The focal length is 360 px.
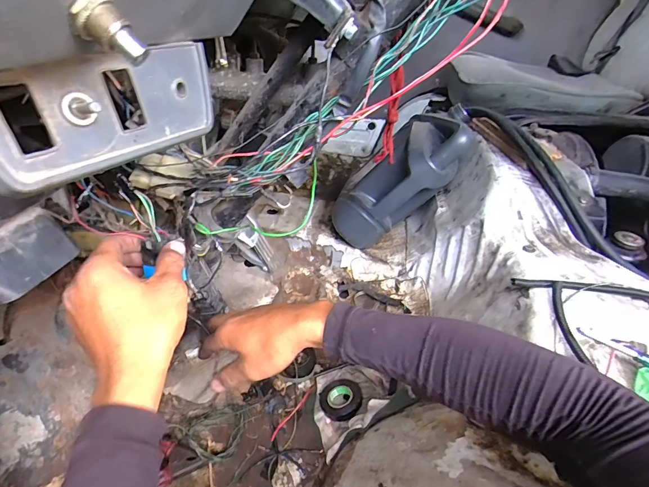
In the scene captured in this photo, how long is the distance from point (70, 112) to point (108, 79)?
0.094ft

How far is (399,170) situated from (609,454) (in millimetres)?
549

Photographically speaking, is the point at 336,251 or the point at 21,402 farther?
the point at 336,251

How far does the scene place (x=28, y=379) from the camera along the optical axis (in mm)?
462

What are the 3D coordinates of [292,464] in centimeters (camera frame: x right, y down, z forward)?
(-4.4, 30.5, 49.1)

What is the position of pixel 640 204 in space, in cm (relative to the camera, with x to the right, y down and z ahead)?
(57.3, -7.1, 64.5)

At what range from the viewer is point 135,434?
233 millimetres

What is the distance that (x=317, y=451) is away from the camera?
1.655ft

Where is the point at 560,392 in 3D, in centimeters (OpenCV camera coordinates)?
(16.9, 10.7, 25.5)

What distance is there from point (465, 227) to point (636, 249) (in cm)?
25.3

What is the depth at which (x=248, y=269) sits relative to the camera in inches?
32.13

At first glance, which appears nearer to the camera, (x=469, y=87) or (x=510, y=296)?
(x=510, y=296)

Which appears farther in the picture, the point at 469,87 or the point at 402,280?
the point at 469,87

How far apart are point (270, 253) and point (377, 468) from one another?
513 mm

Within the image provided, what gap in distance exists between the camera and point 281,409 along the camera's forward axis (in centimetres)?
52.9

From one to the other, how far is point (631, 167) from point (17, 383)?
1.204m

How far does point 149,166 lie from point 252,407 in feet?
1.276

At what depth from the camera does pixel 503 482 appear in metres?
0.283

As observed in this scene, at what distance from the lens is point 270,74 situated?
38.0cm

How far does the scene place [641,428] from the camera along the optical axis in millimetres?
227

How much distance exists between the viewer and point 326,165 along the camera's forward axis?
1.482m

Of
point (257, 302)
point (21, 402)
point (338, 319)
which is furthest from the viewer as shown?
point (257, 302)

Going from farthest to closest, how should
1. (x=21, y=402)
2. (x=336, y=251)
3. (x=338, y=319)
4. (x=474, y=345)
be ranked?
(x=336, y=251) → (x=21, y=402) → (x=338, y=319) → (x=474, y=345)
